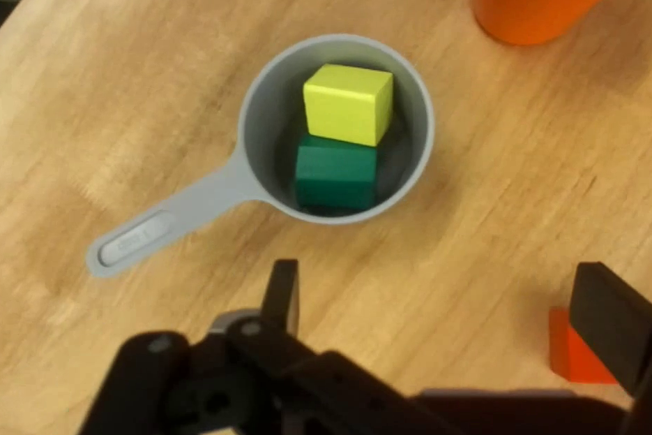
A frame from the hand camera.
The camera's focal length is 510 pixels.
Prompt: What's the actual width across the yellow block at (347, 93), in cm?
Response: 4.4

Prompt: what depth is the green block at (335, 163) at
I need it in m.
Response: 0.240

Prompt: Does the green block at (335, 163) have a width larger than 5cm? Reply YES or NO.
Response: NO.

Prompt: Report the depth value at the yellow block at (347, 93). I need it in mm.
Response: 223

